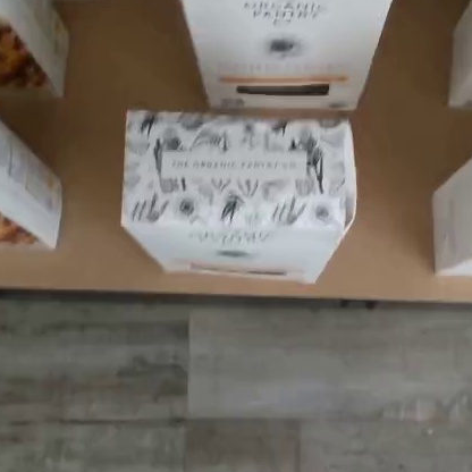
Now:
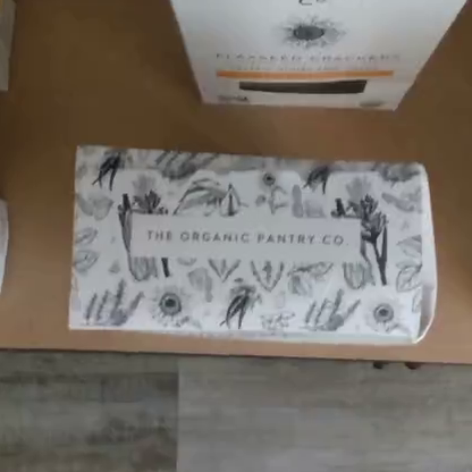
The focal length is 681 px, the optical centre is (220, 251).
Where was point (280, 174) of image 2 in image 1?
[256, 124]
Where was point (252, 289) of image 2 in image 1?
[238, 197]
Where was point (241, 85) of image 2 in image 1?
[237, 89]
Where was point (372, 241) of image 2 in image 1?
[314, 165]
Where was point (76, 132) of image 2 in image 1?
[113, 127]
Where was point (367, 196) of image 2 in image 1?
[310, 137]
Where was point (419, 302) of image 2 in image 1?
[343, 202]
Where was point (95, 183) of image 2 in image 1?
[139, 132]
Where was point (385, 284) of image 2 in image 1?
[322, 192]
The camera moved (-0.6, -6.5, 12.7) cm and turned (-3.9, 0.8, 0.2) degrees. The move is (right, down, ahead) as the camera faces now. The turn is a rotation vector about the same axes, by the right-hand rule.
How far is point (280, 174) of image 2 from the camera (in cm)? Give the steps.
Same point in image 1: (256, 124)
Lens distortion: small
Corrected for the turn = (256, 124) rotated by (3.9, -0.8, -0.2) degrees = (246, 75)
Shift in y = 75 - 174 = -99 px
Pixels from centre = 75 - 251 = -176 px
Depth = (focal length * move down - pixels from centre * move ahead) / shift = (681 * (-6.5) - (-176) * 12.7) / (-99) = (-4426.5 - (-2235.2)) / (-99) = -2191.3 / (-99) = 22.1 cm
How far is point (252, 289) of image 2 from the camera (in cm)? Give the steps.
Same point in image 1: (238, 197)
Lens distortion: small
Corrected for the turn = (238, 197) rotated by (3.9, -0.8, -0.2) degrees = (228, 150)
Shift in y = 150 - 289 = -139 px
Pixels from centre = 150 - 251 = -101 px
Depth = (focal length * move down - pixels from centre * move ahead) / shift = (681 * (-6.5) - (-101) * 12.7) / (-139) = (-4426.5 - (-1282.7)) / (-139) = -3143.8 / (-139) = 22.6 cm
